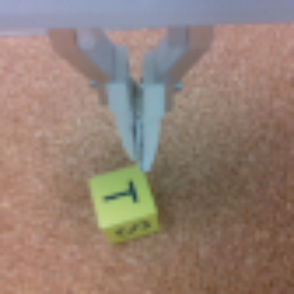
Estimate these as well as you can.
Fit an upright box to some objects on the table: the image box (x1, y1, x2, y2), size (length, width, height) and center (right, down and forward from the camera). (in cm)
- yellow letter cube: [88, 164, 158, 245], [3.6, 3.6, 3.5], [-1.4, 3.7, 23.4] cm

